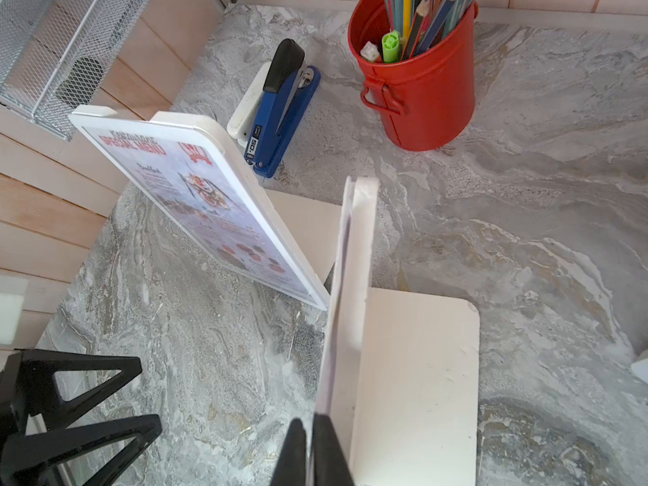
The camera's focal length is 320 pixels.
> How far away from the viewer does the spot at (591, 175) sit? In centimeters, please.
roughly 27.5 cm
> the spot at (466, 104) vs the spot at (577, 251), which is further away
the spot at (466, 104)
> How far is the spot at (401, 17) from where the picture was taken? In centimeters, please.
roughly 25.9 cm
